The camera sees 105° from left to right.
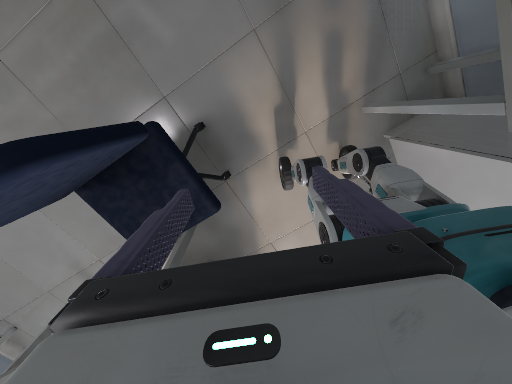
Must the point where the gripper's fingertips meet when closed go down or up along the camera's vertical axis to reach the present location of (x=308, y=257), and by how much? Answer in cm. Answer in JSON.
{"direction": "down", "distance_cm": 2.8}

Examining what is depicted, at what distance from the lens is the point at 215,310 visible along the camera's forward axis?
0.06m

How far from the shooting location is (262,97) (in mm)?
1142

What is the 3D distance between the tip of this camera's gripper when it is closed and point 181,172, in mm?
653

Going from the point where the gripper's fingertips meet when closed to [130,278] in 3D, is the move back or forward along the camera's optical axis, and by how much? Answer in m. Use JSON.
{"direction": "back", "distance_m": 0.131}

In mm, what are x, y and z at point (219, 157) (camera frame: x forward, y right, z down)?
(1266, -235, -222)

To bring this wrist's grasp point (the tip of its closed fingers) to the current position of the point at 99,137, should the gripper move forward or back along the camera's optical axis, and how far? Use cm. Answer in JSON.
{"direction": "forward", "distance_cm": 25.8}

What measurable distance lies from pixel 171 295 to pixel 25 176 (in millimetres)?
450

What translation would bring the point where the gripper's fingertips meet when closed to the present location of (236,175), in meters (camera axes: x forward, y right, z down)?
(1.109, -0.126, -0.106)

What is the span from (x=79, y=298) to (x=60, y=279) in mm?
2260

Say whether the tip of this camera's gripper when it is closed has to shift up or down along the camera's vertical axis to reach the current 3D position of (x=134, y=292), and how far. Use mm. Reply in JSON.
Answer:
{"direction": "down", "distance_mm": 40}

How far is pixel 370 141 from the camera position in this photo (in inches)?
49.67

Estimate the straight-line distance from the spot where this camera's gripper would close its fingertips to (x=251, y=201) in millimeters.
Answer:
1188

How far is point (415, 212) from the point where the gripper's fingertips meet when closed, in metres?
0.49

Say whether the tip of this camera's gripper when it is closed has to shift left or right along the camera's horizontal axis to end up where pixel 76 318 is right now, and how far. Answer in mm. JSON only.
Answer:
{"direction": "left", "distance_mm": 54}

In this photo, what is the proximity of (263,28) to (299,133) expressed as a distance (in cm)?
57.4

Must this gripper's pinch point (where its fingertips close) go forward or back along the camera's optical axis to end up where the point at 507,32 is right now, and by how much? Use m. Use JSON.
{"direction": "forward", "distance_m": 0.206}

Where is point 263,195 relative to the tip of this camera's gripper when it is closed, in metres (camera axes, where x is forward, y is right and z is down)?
(1.172, 0.057, 0.029)

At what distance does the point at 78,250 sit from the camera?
4.923ft

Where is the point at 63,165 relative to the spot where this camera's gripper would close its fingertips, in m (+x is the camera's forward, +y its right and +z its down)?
(0.192, -0.386, -0.050)
